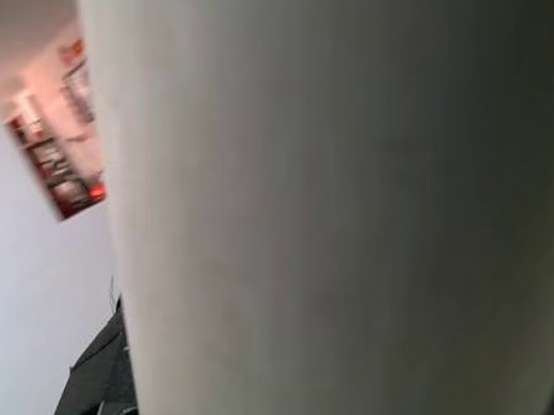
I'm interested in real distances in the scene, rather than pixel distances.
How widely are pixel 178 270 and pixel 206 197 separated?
1.0 centimetres

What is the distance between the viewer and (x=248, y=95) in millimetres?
45

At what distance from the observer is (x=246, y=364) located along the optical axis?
56mm

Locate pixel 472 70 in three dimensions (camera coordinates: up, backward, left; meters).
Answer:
(0.012, -0.043, -0.017)

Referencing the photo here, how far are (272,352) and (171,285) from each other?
1.4cm

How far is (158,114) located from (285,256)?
0.019 m

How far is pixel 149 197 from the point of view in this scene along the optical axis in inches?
2.08

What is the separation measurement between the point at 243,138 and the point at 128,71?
0.014 metres

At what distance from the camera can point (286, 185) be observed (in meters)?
0.048

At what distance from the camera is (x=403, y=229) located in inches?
1.89

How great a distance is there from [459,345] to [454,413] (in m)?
0.010

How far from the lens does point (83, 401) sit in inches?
2.55

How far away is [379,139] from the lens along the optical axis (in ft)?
0.149

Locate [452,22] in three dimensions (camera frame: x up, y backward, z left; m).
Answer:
(0.016, -0.042, -0.015)

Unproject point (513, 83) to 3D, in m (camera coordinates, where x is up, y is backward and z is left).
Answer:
(0.011, -0.044, -0.020)

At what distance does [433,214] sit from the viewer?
0.048 m

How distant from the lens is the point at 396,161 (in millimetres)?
46
